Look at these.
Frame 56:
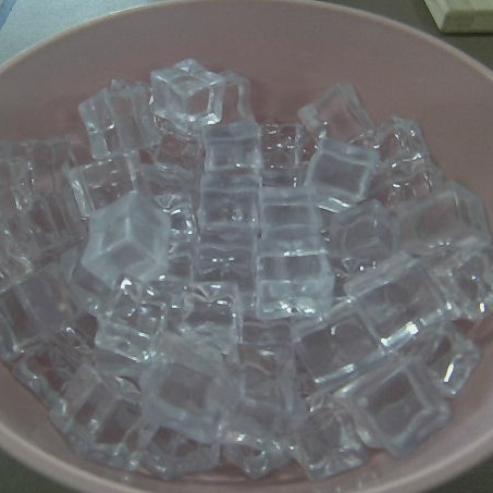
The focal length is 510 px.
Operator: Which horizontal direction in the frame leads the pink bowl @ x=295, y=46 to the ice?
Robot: Right
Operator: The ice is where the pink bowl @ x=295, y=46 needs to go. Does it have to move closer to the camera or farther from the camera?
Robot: Closer
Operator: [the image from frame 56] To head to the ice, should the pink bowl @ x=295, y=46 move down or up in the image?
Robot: Down
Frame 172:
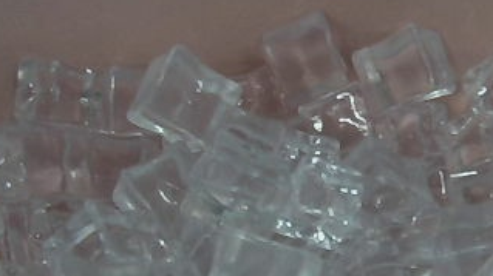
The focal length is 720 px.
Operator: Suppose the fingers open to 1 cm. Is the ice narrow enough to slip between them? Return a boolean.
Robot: False
